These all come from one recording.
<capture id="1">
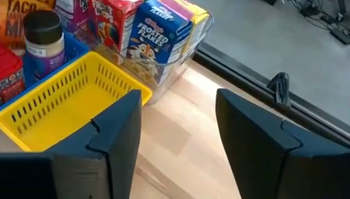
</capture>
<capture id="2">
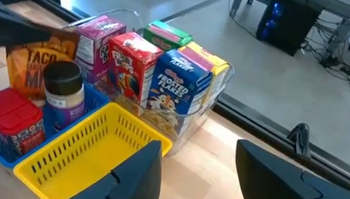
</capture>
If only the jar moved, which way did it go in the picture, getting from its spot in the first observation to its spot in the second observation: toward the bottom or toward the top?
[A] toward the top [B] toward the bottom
B
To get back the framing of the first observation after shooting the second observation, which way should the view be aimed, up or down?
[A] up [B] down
B
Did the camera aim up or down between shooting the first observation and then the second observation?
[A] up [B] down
A
